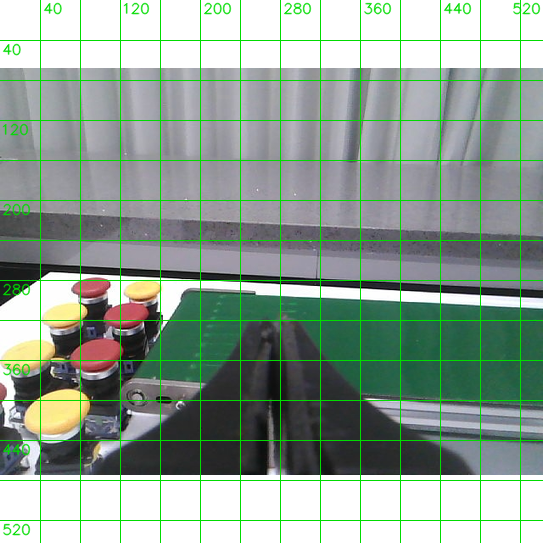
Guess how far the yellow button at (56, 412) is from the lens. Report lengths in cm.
Approximately 26.9 cm
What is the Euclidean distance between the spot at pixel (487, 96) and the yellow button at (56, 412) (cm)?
Approximately 119.3 cm
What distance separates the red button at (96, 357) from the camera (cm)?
Approximately 32.2 cm
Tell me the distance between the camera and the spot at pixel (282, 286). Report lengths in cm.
Approximately 61.4 cm
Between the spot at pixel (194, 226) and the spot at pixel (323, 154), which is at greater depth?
The spot at pixel (323, 154)
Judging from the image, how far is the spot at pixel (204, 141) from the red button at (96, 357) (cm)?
Approximately 91.2 cm
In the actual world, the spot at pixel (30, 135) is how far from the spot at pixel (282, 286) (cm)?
Approximately 94.8 cm
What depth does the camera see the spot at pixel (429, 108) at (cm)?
Approximately 108.9 cm
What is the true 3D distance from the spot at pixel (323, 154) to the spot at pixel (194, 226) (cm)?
Approximately 66.9 cm
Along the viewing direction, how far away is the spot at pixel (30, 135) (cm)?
Approximately 115.7 cm
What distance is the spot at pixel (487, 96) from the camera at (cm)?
Approximately 109.2 cm
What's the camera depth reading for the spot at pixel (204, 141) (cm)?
Approximately 114.7 cm
